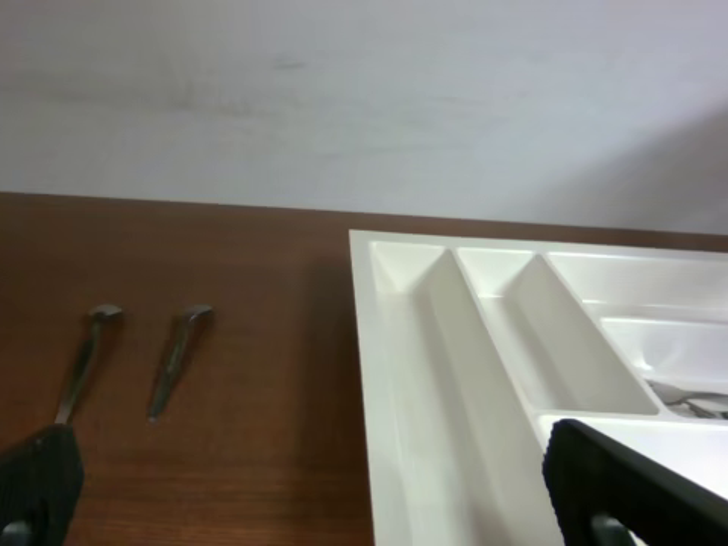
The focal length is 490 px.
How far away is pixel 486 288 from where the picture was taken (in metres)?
0.48

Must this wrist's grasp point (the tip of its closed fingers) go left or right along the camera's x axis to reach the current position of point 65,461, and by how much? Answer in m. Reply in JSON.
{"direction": "left", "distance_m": 0.045}

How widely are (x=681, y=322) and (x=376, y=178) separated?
1.154 ft

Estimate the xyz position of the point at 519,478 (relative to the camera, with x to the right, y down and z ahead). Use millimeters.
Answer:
(86, 115, 282)

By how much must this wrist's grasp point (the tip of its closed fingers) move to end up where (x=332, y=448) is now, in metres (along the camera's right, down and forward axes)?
(-0.010, 0.076, 0.214)

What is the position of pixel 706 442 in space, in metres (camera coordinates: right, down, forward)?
(0.190, 0.095, 0.292)

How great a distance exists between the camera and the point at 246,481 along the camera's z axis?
0.914 feet

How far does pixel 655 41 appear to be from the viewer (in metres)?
0.57

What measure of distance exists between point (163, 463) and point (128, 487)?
0.076 ft

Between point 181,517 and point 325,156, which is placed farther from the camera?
point 325,156

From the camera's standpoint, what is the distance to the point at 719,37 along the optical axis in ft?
1.87

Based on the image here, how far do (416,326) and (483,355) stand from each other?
10.0 centimetres

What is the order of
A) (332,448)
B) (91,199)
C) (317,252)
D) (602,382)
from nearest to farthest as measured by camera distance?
(332,448), (602,382), (317,252), (91,199)

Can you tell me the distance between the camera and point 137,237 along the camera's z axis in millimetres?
514

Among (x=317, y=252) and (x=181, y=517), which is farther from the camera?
(x=317, y=252)

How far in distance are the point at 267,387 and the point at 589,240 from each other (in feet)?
1.54

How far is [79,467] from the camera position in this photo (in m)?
0.09

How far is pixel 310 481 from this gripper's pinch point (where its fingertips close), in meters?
0.21

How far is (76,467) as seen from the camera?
0.09 meters

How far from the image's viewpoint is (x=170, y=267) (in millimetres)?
467

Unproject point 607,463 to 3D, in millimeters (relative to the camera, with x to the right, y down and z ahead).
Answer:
(38, 30, 80)

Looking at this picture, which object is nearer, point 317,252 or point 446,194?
point 317,252

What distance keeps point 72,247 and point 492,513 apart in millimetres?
450

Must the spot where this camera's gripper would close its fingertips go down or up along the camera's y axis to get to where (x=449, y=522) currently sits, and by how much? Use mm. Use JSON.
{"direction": "down", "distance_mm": 108}

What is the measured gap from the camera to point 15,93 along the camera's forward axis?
523mm

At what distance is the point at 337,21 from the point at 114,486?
0.48 m

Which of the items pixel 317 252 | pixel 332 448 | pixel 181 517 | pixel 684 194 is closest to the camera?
pixel 181 517
